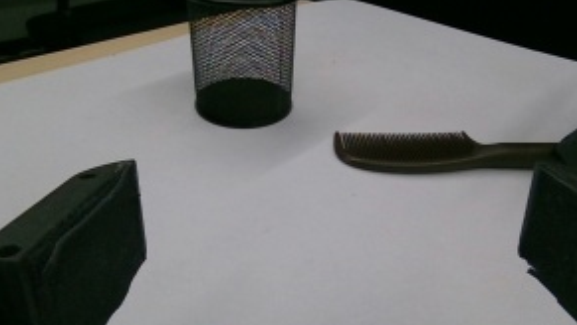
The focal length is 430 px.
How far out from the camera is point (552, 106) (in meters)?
0.410

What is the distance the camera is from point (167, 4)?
137.3 cm

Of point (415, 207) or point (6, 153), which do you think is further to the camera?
point (6, 153)

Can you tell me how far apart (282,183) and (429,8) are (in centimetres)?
117.8

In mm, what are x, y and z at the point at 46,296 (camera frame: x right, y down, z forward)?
(-37, 20, 66)

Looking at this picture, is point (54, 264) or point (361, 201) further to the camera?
point (361, 201)

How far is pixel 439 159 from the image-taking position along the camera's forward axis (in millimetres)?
308

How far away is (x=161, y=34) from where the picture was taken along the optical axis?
576 mm

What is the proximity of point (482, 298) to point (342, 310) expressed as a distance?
0.075 meters

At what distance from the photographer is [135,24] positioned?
119.9 cm

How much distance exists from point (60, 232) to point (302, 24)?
541mm

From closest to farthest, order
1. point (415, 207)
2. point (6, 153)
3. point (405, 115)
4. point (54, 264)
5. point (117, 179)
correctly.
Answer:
point (54, 264) < point (117, 179) < point (415, 207) < point (6, 153) < point (405, 115)

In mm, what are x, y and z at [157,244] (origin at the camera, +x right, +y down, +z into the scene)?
(-73, 46, 241)

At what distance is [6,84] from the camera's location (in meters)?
0.393

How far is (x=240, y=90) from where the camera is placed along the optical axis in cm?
33.1

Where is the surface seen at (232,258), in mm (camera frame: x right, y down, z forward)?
(-30, 53, 235)

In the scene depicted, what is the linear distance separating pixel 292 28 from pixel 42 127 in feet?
0.673

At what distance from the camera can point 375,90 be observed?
0.421 m

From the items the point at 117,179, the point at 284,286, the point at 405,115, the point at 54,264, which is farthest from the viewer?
the point at 405,115

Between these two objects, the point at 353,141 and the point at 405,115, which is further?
the point at 405,115

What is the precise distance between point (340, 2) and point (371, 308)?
0.565 m

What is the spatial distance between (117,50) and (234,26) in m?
0.277

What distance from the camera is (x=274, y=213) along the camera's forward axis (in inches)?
10.48
